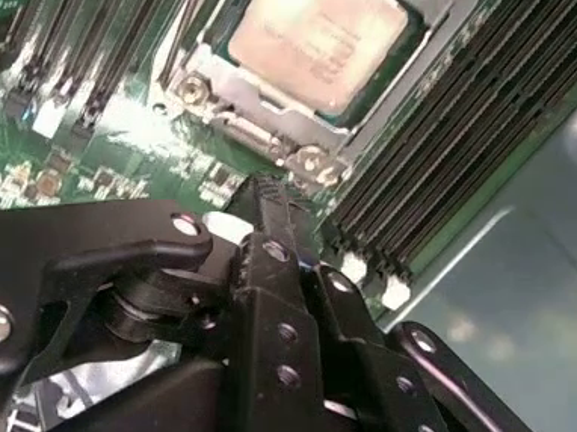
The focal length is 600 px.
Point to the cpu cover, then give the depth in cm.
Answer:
(227,115), 19.3 cm

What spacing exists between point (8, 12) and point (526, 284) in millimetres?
175

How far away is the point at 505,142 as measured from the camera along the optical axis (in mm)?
213

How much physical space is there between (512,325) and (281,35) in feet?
0.374

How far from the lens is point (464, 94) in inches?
7.99

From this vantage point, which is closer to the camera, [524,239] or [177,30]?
[177,30]

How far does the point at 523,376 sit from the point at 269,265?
0.330 feet

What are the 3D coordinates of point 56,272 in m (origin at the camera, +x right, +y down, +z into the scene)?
(-0.033, 0.008, 0.083)

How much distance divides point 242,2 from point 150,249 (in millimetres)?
103

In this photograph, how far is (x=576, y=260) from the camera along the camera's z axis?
0.185 metres

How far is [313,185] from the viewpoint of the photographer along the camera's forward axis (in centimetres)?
21.4

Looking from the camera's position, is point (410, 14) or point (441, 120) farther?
point (441, 120)

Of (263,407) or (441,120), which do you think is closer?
(263,407)

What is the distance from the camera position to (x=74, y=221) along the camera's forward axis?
9.5cm

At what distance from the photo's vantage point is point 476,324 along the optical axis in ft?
0.676

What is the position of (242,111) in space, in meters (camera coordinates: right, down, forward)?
(-0.015, -0.033, 0.192)

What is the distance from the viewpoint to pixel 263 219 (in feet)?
0.471

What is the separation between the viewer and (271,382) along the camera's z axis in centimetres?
7.9
